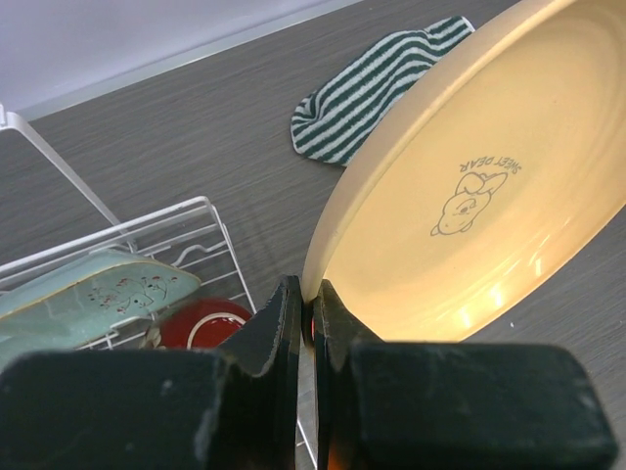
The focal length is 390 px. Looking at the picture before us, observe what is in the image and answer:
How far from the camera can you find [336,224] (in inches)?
4.07

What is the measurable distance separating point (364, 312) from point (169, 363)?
0.525 feet

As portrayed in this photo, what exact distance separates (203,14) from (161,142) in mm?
193

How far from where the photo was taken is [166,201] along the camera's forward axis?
0.483 meters

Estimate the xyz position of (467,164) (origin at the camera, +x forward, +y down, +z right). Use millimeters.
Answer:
(154, -29, 61)

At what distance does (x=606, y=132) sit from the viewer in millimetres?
177

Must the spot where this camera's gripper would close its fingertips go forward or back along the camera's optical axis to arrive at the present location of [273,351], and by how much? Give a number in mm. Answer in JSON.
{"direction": "back", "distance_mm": 73}

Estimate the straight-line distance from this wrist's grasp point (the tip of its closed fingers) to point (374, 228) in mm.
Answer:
35

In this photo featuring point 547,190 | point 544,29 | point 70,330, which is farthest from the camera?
point 70,330

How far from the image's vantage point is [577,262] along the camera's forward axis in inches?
18.59

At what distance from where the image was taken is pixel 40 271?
14.21 inches

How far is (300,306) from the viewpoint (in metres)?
0.115

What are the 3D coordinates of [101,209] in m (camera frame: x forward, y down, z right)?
(0.327, -0.024, -0.182)

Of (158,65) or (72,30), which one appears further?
(158,65)

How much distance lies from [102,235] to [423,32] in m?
0.456

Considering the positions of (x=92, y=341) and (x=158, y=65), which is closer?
(x=92, y=341)

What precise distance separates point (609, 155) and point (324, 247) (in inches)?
6.65

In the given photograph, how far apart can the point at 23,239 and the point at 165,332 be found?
287mm

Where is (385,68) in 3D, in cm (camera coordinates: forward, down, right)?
(47.3, -20.9, 8.9)

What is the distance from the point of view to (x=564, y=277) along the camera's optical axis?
0.466 m

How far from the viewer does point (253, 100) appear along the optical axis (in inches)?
20.87

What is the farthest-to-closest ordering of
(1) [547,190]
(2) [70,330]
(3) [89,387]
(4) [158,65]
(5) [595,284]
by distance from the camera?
(4) [158,65], (5) [595,284], (2) [70,330], (1) [547,190], (3) [89,387]

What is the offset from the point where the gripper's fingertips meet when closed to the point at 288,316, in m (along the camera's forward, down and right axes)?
(-0.050, 0.002, -0.003)

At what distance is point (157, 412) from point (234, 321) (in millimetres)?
301

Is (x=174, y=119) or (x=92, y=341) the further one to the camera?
(x=174, y=119)

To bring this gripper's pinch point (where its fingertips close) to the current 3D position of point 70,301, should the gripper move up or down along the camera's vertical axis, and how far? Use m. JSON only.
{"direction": "down", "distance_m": 0.035}

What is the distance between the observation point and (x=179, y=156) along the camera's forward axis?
0.502 m
